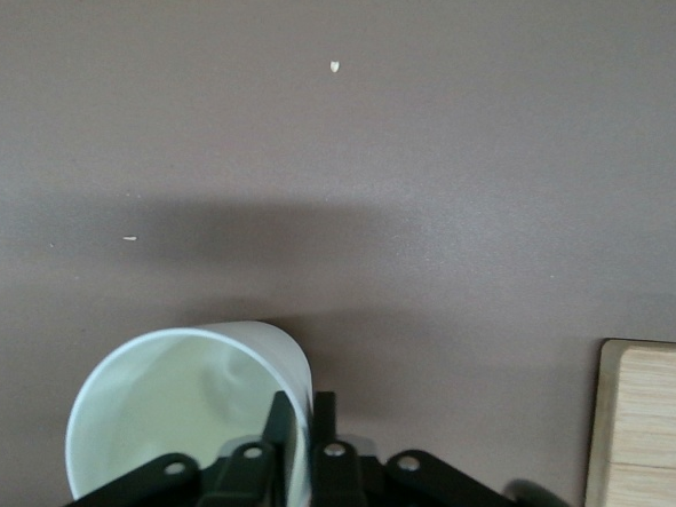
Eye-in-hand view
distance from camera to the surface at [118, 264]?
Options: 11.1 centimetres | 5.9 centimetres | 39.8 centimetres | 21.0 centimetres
21.0 centimetres
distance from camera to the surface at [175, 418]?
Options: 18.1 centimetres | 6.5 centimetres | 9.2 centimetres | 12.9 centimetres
18.1 centimetres
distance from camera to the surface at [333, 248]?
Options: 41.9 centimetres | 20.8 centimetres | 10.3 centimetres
20.8 centimetres
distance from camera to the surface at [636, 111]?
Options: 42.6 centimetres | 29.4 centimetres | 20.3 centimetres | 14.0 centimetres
20.3 centimetres
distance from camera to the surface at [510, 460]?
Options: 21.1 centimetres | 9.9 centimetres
21.1 centimetres
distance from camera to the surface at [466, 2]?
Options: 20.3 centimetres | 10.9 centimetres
20.3 centimetres
